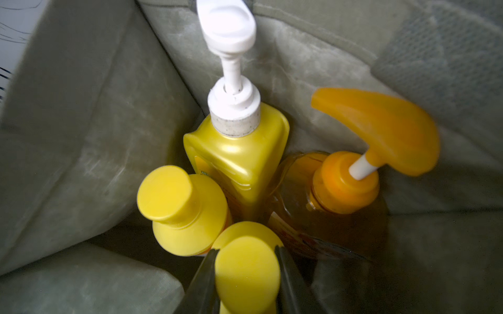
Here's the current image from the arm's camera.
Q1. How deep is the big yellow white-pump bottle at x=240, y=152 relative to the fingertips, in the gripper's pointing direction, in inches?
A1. The big yellow white-pump bottle at x=240, y=152: 1.9 in.

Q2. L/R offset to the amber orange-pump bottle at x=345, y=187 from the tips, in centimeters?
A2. That's 5.8 cm right.

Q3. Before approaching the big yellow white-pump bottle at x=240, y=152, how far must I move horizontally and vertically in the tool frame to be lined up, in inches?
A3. Go 0.2 in left and 1.4 in up.

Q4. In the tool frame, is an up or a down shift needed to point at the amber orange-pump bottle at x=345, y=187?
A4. The gripper should go up.

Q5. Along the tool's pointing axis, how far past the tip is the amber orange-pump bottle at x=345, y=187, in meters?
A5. Roughly 0.023 m.

